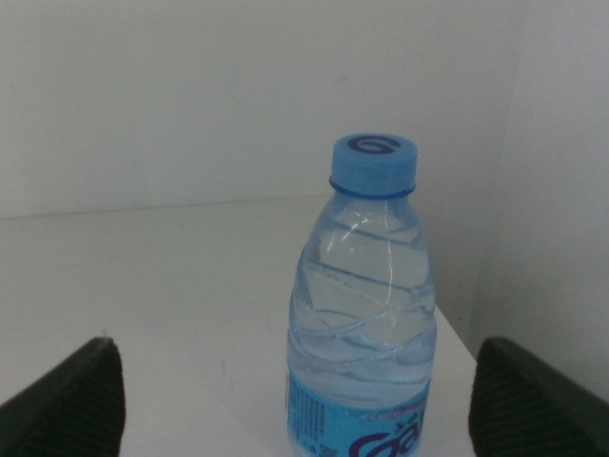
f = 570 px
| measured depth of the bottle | 21.4 cm |
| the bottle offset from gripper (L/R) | 2.8 cm to the right |
